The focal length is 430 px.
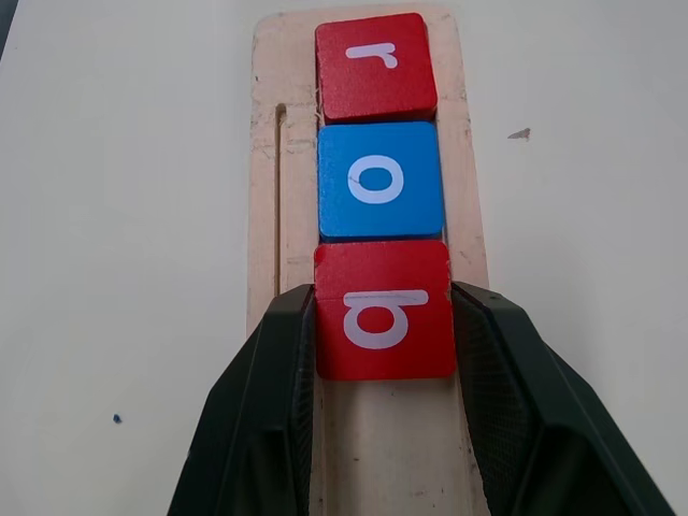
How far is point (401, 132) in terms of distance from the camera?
111 mm

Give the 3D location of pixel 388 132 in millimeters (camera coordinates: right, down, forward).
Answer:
(13, -33, 112)

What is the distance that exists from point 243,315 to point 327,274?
49 mm

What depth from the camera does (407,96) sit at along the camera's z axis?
0.371 feet

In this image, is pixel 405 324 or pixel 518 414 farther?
pixel 405 324

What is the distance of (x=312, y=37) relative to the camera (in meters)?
0.126

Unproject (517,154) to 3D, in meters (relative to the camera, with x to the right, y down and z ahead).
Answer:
(0.060, -0.034, 0.141)

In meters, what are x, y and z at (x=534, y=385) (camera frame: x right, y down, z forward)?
(0.029, 0.019, 0.063)

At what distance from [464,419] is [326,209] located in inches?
2.34

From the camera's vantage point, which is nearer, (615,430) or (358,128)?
(615,430)

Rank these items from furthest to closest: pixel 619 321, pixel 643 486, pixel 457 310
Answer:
pixel 619 321, pixel 457 310, pixel 643 486

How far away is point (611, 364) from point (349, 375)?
0.285 feet

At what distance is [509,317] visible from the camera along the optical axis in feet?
0.245

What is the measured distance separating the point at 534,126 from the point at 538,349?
0.102 m

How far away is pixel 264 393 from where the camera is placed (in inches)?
2.50

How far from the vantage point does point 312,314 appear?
0.295 feet

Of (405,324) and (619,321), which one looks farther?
(619,321)

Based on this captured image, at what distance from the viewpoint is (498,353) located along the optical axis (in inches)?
2.72

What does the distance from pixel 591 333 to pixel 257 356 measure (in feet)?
0.352

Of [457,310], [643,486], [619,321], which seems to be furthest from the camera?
[619,321]

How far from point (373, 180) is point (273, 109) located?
0.039 m

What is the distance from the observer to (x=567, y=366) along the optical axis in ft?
0.221

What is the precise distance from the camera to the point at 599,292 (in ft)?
0.426
